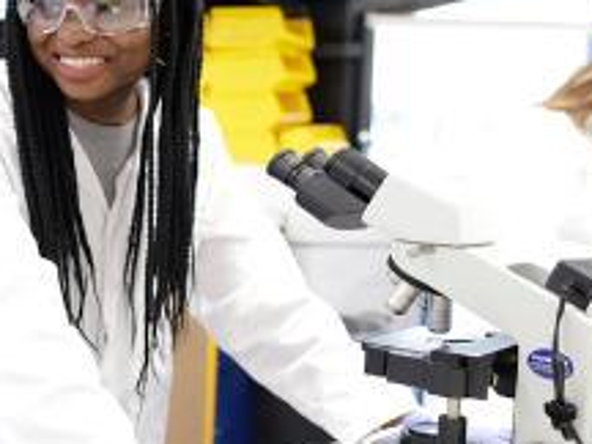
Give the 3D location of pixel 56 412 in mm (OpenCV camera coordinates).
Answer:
(-267, 214, 1135)

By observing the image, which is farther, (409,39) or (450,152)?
(409,39)

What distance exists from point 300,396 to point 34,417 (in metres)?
0.48

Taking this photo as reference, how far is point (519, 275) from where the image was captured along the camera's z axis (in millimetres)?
1181

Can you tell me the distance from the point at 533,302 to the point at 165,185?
0.55 m

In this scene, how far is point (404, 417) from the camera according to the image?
1.40m

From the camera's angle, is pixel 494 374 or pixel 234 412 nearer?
pixel 494 374

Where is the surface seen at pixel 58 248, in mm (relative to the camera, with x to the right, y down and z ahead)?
(-322, 36, 1388)

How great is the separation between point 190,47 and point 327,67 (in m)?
2.83

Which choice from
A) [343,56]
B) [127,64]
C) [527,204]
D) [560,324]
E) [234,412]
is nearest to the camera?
[560,324]

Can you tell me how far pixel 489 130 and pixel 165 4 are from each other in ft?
5.09

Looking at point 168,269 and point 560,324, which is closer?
point 560,324

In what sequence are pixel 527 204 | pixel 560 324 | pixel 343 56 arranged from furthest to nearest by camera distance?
1. pixel 343 56
2. pixel 527 204
3. pixel 560 324

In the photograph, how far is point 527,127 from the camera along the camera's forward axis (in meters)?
2.85

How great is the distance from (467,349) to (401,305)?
0.30 ft

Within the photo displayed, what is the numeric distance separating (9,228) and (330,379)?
20.3 inches

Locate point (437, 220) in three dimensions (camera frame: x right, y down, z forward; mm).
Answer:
(144, -1, 1141)

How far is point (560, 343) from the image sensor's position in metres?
1.14

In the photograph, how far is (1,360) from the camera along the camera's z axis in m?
1.16

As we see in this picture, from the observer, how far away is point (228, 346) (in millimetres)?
1622

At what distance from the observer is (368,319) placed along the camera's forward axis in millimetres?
3223

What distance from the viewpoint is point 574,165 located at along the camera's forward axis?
283 centimetres

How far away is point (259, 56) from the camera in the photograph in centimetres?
401
